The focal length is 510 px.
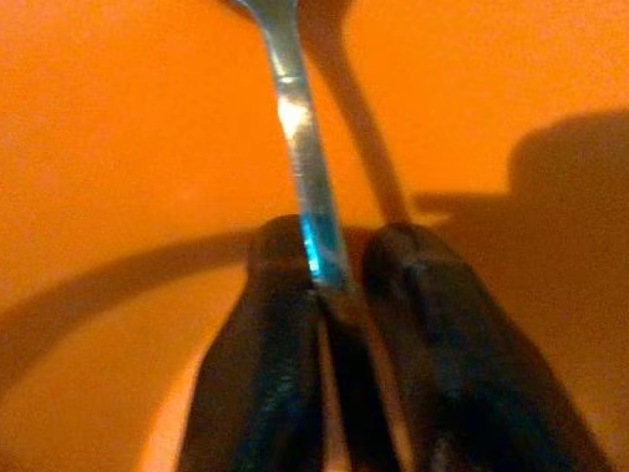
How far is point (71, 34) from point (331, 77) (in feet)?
0.164

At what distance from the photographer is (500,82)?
0.102 metres

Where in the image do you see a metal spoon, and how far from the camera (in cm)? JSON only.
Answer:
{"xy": [284, 50], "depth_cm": 9.1}

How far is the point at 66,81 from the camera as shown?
0.094 meters

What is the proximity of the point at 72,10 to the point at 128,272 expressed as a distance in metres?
0.051

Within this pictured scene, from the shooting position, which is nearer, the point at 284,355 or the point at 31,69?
the point at 284,355

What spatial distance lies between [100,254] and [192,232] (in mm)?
18

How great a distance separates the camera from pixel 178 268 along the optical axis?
97mm

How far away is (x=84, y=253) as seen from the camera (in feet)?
0.311

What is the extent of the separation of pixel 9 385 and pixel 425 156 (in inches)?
3.56

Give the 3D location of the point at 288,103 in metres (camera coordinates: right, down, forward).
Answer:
(-0.005, -0.024, 0.092)

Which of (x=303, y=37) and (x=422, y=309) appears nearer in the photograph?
(x=422, y=309)

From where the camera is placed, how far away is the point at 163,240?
0.323 feet

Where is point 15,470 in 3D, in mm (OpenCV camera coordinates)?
(-55, 43, 95)

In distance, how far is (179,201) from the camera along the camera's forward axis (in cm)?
10.0

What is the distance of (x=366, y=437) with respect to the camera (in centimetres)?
7.8

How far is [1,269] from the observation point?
0.093 metres

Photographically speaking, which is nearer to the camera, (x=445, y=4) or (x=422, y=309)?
(x=422, y=309)
